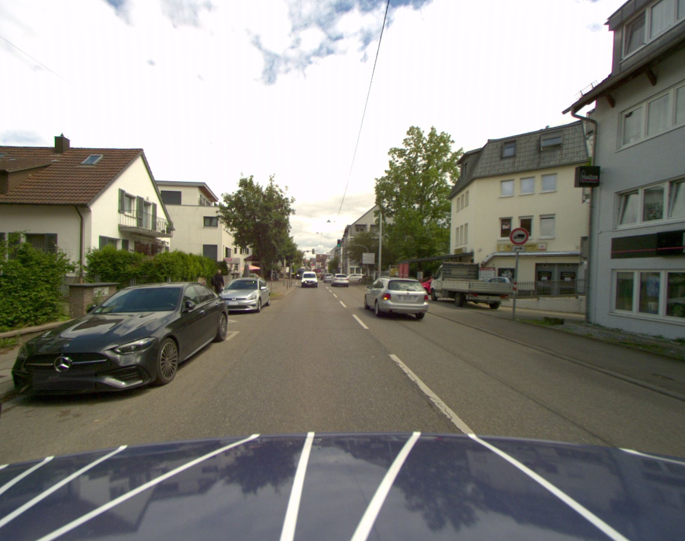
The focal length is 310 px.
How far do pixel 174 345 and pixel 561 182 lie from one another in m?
26.3

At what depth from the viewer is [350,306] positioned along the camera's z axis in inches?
624

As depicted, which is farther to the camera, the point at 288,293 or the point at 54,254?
the point at 288,293

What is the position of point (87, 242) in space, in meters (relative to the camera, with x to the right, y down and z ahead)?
(-12.54, -1.36, 14.08)

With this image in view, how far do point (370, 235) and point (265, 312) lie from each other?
3306 cm

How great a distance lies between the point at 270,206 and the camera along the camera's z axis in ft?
55.8

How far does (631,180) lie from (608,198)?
0.86 metres

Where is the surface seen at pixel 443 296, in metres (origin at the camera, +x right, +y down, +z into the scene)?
(5.58, 1.49, 18.52)

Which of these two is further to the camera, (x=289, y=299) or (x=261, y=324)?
(x=289, y=299)

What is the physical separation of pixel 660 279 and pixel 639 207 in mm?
2349

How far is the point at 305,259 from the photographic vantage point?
72.0 metres

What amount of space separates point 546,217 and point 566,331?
1569 cm

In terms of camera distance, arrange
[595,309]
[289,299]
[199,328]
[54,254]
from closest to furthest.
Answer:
1. [199,328]
2. [595,309]
3. [54,254]
4. [289,299]

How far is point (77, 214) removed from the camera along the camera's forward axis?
13.7 m

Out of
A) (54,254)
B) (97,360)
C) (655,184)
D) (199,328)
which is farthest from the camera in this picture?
(54,254)

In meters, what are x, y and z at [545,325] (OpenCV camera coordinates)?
(6.77, 1.88, 11.38)

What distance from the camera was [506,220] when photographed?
95.1 feet

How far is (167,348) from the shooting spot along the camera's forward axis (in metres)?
4.46

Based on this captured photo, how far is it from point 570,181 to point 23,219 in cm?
3219

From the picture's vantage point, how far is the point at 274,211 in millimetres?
17279

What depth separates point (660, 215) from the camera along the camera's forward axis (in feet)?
34.0

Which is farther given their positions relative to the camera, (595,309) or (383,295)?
(595,309)

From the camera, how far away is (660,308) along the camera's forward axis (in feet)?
33.0
